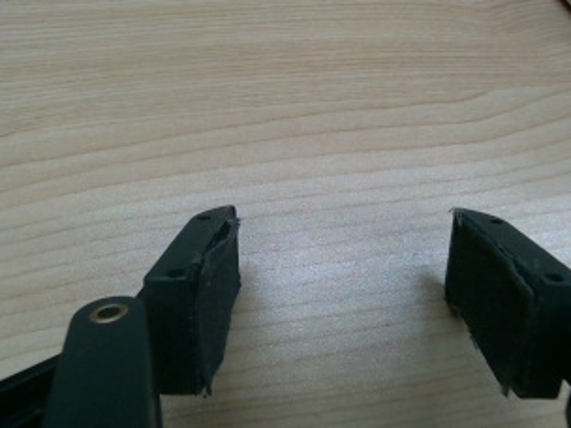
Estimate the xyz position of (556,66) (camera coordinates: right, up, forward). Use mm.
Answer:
(101, 55, 147)

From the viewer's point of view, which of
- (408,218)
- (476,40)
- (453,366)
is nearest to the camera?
(453,366)

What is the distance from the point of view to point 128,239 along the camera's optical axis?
11.7 centimetres

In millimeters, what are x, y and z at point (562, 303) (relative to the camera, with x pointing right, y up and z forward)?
(45, -14, 63)

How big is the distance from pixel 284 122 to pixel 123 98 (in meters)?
0.058

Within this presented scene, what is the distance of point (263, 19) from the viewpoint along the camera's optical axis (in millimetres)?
166

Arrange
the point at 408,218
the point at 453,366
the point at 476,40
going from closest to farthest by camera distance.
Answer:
the point at 453,366 < the point at 408,218 < the point at 476,40

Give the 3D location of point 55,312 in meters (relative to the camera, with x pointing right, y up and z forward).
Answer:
(-0.059, -0.025, 0.107)

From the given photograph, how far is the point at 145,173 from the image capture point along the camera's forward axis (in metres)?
0.129

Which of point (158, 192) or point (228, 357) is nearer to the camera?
point (228, 357)

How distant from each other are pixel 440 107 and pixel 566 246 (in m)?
0.060

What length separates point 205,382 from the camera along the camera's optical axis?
7.1 centimetres

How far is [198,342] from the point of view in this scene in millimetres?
69

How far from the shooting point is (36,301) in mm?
109

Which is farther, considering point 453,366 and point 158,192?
point 158,192

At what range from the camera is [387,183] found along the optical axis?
123mm

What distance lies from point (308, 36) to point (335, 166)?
64 millimetres

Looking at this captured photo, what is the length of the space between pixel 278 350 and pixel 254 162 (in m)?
0.058

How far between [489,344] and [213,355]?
0.172ft

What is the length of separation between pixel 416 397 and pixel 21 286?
0.104 meters

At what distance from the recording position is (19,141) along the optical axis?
0.137 meters

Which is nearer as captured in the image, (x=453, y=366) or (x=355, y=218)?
(x=453, y=366)

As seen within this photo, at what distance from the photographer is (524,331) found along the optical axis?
0.216 ft
